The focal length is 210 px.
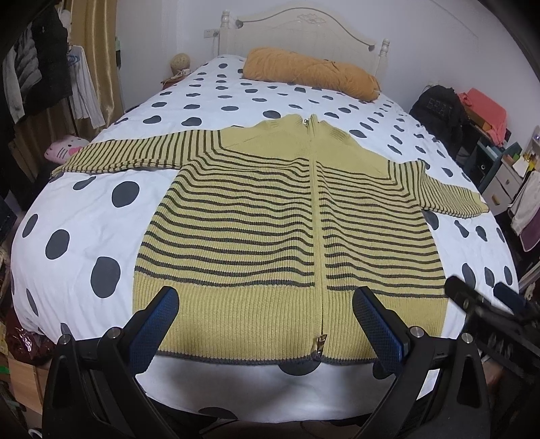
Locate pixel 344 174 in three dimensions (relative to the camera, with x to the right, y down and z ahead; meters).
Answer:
(0.173, -0.118, 0.429)

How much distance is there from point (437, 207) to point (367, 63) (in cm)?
177.6

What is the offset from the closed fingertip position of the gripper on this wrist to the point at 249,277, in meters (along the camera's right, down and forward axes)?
(-0.021, 0.027, 0.125)

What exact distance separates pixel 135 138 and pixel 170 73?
1640 millimetres

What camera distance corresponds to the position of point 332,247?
29.4cm

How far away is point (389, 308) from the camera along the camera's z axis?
0.237 metres

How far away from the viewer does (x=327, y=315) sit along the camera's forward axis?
0.229 m

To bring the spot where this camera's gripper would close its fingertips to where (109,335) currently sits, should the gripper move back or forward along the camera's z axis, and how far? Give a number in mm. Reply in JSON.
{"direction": "back", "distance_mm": 71}

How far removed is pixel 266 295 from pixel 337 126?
62.3 cm

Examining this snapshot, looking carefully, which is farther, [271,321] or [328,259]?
[328,259]

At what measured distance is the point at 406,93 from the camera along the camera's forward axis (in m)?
1.401

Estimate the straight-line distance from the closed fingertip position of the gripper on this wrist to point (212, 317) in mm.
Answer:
127

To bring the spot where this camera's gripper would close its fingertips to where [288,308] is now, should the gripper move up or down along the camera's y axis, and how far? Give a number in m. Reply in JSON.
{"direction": "down", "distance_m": 0.060}

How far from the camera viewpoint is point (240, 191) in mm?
358

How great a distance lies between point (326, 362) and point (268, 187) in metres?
0.297

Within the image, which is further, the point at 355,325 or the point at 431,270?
the point at 431,270

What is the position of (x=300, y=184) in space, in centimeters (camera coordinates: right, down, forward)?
(6.5, -8.2, 38.6)

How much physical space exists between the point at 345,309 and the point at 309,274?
0.067 meters

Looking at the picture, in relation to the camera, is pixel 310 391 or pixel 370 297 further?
pixel 310 391

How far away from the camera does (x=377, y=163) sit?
470 mm

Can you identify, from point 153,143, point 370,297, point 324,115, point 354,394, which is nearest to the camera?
point 370,297

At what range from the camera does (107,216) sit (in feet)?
0.967

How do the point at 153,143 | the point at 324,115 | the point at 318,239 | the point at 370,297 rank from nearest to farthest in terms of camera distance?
1. the point at 370,297
2. the point at 318,239
3. the point at 153,143
4. the point at 324,115

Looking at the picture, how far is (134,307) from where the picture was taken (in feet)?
0.681

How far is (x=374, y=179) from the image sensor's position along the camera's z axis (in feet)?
1.419

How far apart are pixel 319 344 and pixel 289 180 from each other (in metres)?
0.290

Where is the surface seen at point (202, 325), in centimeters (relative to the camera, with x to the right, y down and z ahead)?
(-7.3, 11.2, 21.2)
